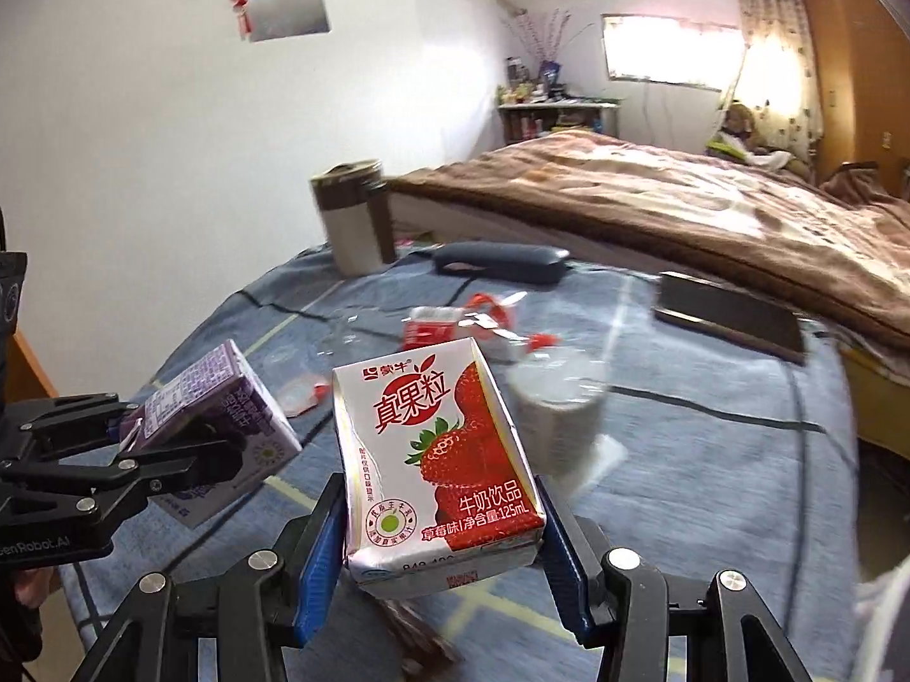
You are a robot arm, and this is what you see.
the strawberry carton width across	4.8 centimeters.
